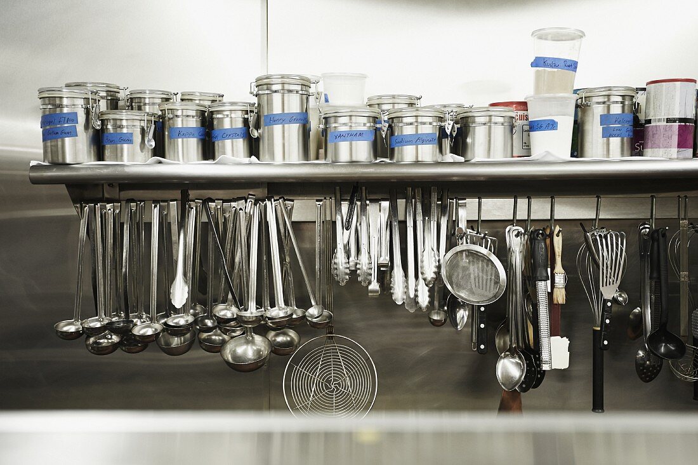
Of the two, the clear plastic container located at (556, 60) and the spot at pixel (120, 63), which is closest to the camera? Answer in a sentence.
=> It's the clear plastic container located at (556, 60).
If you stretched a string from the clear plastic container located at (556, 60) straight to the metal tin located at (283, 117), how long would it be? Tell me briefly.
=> Around 0.59 m, point to point.
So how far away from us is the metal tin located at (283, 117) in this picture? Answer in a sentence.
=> The camera is 1.91 m from the metal tin located at (283, 117).
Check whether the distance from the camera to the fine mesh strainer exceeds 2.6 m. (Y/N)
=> N
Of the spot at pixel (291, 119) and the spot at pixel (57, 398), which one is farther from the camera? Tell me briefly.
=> The spot at pixel (57, 398).
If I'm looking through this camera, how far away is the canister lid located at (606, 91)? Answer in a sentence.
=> I'd estimate 1.90 m.
